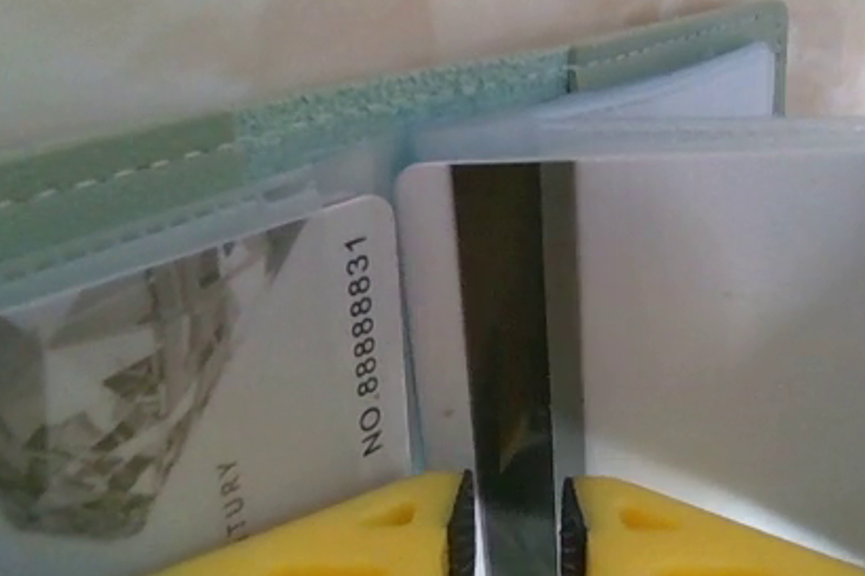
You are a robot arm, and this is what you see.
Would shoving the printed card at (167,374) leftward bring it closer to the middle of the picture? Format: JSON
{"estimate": "no"}

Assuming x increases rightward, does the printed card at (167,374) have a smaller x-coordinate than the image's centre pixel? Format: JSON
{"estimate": "yes"}

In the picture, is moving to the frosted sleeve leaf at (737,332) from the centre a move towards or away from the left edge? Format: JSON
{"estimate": "away from"}

